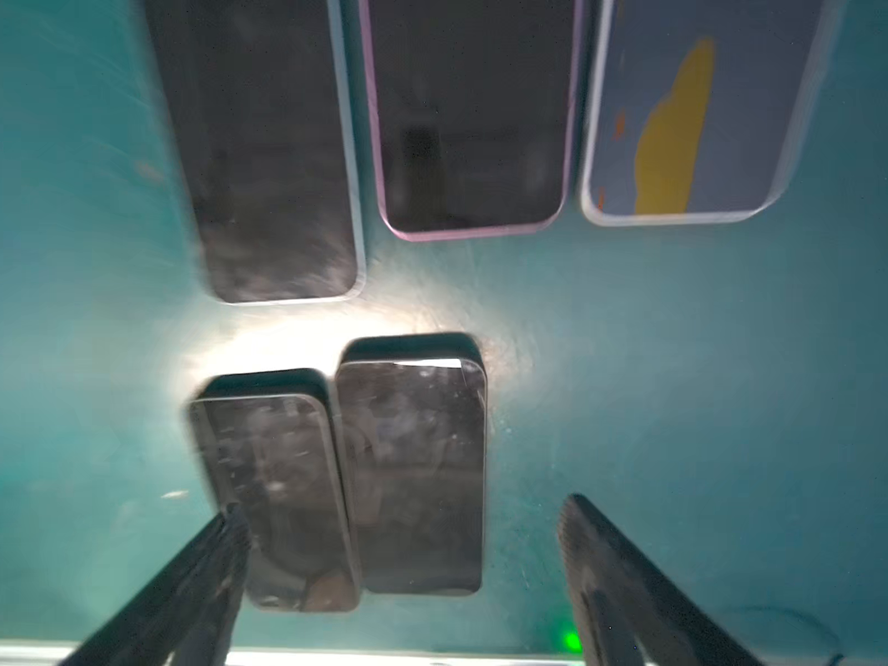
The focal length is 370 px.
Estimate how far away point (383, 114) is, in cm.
14.1
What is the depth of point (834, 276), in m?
0.156
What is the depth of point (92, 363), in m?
0.188
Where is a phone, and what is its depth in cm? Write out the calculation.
Location: (469, 65)
Edges: (370, 120), (573, 120)
Span in pixels = 573 - 370 = 203 px
True span ~ 7.6 cm
Distance = focal length * true span / span in pixels = 370 * 7.6 / 203 = 13.9 cm
